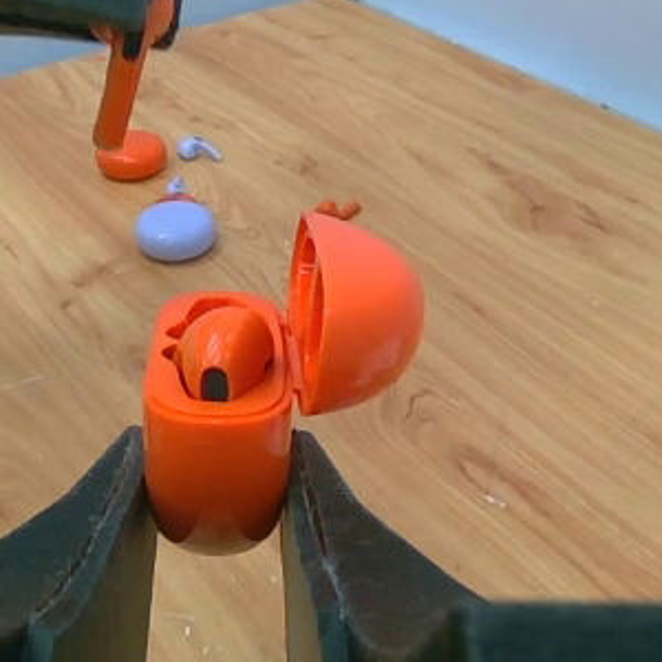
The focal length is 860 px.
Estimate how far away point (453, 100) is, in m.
0.68
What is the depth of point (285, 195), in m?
0.57
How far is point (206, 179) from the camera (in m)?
0.59
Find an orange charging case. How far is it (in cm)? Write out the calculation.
Position in the image: (345, 334)
Edges: (151, 499), (370, 233)
Span in the image = sqrt((370 - 151)**2 + (499 - 233)**2) = 345 px
True span ~ 4.7 cm
Depth = focal length * true span / span in the image = 860 * 4.7 / 345 = 11.7 cm
